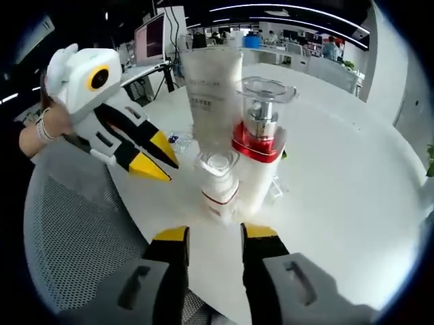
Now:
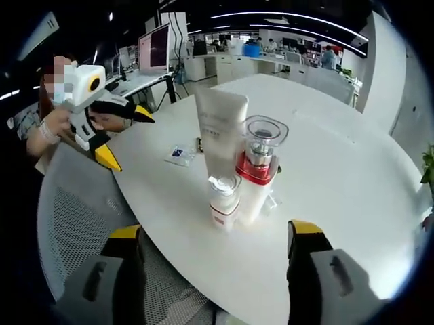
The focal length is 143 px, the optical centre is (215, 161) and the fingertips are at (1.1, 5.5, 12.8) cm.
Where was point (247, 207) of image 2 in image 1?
[247, 194]
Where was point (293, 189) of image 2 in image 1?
[300, 176]
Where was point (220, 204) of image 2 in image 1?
[213, 190]
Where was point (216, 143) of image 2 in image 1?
[208, 114]
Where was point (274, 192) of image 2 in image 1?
[280, 179]
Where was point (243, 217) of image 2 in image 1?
[244, 207]
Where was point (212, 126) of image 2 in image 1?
[202, 94]
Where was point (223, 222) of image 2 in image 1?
[219, 213]
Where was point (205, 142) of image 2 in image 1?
[195, 116]
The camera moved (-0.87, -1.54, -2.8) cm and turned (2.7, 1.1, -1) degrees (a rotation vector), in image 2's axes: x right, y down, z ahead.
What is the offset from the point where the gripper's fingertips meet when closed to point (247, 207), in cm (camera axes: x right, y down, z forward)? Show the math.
In image 1: (247, 194)
Lens distortion: small
Without the rotation = (247, 194) rotated by (-2.7, -1.1, 1) degrees = (244, 202)
Parallax in y = 202 − 207 = -5 px, too small to triangulate
Depth ≈ 16.6 cm
Right of the camera ≈ 3.8 cm
Down from the camera ≈ 5.6 cm
From the fingertips = (right, down, depth) − fingertips = (3.8, 5.6, 16.6) − (1.1, 5.5, 12.8) = (2.7, 0.1, 3.8) cm
If I closed now, would that point be between the fingertips? no
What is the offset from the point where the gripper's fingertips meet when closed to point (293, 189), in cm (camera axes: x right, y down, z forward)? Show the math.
In image 1: (300, 176)
Lens distortion: too large to triangulate
Depth ≈ 24.5 cm
Right of the camera ≈ 15.1 cm
Down from the camera ≈ 5.3 cm
From the fingertips = (right, down, depth) − fingertips = (15.1, 5.3, 24.5) − (1.1, 5.5, 12.8) = (14.0, -0.2, 11.7) cm
If I closed now, would that point be between the fingertips? no
